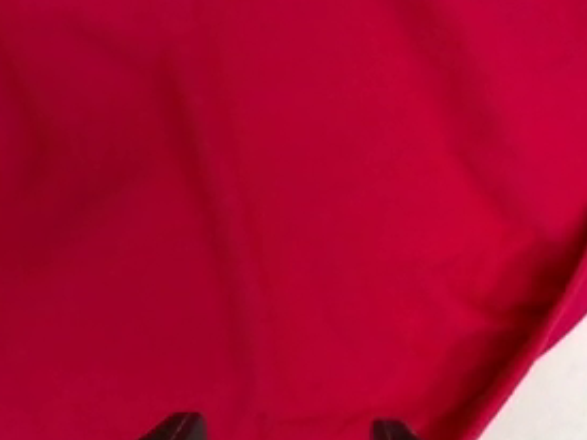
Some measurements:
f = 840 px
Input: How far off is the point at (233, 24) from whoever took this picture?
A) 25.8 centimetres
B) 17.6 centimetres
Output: A
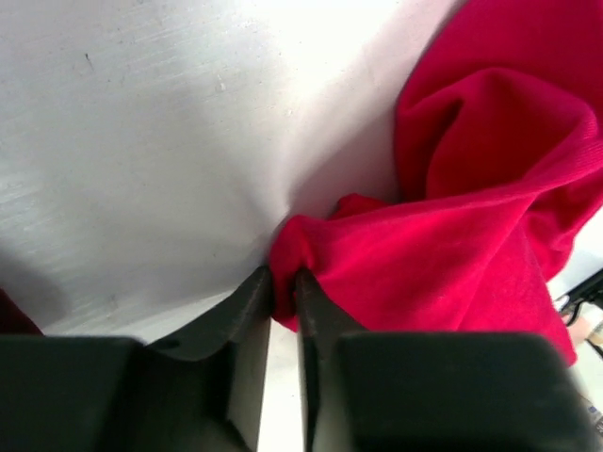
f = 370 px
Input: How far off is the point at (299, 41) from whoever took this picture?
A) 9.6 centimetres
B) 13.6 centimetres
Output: A
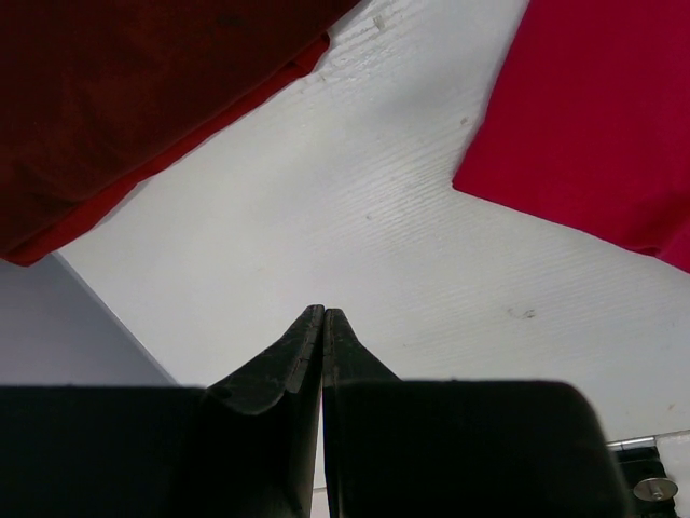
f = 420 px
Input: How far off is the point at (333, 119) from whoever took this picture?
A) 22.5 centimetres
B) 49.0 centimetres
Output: A
